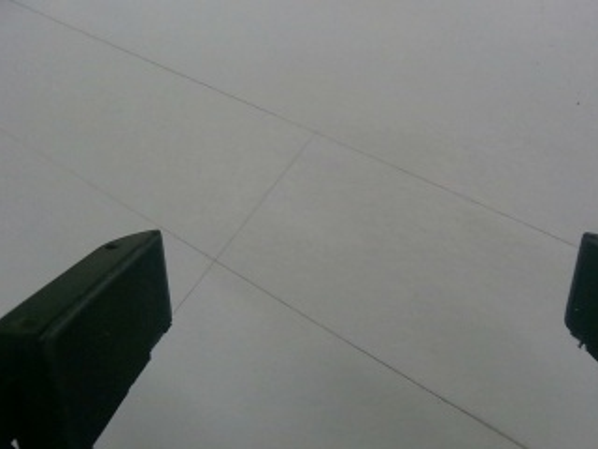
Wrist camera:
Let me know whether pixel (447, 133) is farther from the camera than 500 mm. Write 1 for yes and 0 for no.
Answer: 0
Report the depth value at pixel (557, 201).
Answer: 194 mm
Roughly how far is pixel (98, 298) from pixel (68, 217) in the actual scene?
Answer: 188 mm
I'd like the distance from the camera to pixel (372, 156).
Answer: 223 mm
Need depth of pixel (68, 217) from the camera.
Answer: 232 mm
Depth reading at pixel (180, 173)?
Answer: 236 mm
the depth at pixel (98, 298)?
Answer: 70 mm
